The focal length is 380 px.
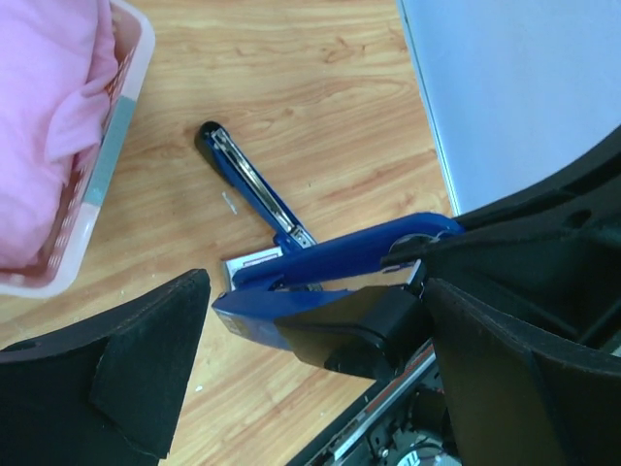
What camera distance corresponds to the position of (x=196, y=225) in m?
0.38

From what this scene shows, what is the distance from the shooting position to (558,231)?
126 millimetres

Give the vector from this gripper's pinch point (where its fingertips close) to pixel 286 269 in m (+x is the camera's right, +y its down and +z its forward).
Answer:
(-0.016, 0.000, 0.061)

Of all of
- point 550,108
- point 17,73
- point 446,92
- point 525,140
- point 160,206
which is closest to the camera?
point 17,73

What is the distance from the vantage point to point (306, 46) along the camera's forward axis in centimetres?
46.6

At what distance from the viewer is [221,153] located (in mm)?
366

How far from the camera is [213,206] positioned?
38.7 cm

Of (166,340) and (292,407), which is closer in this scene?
(166,340)

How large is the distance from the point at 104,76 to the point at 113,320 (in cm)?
25.6

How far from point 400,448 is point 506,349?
20.79 inches

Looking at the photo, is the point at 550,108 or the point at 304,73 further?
the point at 550,108

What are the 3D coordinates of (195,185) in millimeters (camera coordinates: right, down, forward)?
(-120, -50, 377)

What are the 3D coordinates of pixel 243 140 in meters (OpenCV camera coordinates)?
(-0.079, -0.104, 0.410)

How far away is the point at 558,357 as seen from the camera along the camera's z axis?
73 millimetres

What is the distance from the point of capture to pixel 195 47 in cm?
38.1

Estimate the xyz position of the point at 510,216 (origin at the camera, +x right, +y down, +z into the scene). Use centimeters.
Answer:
(7.9, -0.8, 15.2)

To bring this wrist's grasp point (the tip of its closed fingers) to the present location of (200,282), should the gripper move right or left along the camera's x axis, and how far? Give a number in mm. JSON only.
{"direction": "left", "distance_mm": 42}

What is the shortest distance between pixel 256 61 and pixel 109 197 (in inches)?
8.65

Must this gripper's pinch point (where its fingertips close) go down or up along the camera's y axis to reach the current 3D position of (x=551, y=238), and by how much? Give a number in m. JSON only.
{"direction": "up", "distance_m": 0.018}

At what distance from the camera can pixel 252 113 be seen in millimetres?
418

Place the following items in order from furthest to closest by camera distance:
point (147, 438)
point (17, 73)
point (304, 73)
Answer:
point (304, 73)
point (17, 73)
point (147, 438)

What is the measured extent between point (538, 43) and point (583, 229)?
0.56 m

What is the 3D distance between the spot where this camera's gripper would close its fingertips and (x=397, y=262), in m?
0.04

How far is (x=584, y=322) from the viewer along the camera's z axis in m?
0.14

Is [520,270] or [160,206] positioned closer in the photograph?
[520,270]

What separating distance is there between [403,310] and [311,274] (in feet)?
0.25

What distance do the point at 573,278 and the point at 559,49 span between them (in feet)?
1.78
